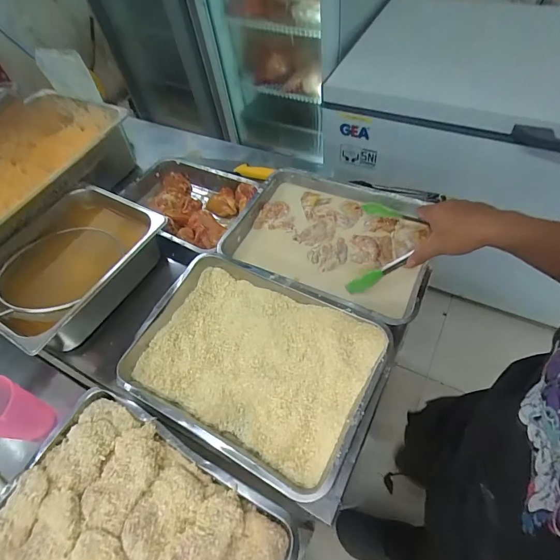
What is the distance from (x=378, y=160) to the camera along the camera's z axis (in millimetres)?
1241

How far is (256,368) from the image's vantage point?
594mm

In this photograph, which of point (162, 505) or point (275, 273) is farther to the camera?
point (275, 273)

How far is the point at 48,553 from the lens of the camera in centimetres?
44.6

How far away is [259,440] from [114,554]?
217mm

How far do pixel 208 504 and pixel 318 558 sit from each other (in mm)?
874

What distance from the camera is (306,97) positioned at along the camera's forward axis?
139.9cm

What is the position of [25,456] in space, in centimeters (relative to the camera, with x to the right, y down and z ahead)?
(-40.9, 28.4, 58.8)

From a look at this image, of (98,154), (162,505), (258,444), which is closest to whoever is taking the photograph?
(162,505)

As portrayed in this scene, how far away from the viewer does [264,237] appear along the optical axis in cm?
74.1

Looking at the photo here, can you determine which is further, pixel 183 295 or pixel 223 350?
pixel 183 295

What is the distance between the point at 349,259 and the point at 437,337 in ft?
3.60

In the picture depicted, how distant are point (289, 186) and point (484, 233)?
435 mm

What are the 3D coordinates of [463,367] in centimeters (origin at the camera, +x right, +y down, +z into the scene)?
(80.7, 38.4, 161.2)

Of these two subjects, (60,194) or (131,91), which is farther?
(131,91)

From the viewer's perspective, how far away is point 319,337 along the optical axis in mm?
602

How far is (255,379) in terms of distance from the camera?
0.58 metres

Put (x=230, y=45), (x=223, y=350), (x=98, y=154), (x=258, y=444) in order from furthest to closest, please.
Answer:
1. (x=230, y=45)
2. (x=98, y=154)
3. (x=223, y=350)
4. (x=258, y=444)

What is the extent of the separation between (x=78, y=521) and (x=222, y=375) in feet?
0.85

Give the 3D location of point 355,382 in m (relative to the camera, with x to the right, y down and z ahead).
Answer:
(0.113, 0.154, 0.548)

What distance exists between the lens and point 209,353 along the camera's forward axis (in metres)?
0.63

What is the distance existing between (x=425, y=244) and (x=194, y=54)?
1123mm

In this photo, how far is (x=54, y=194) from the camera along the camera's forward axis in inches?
29.27
